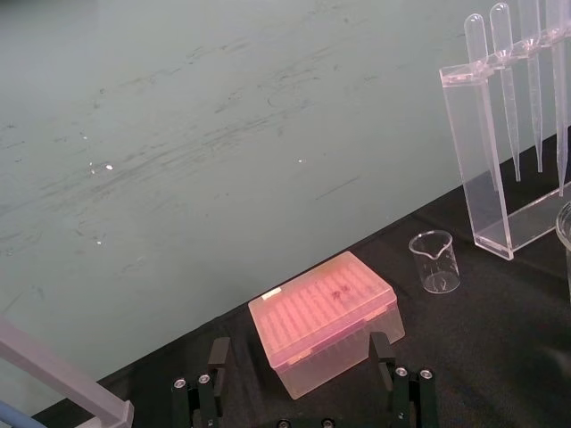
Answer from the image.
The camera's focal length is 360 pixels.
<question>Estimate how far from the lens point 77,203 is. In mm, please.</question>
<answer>578</answer>
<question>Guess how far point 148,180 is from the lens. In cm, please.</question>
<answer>60.0</answer>
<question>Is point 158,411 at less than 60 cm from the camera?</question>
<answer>yes</answer>
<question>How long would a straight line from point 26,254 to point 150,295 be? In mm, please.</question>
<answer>212</answer>
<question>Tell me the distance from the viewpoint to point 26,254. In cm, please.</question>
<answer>58.0</answer>
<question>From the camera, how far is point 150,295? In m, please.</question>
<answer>0.666</answer>
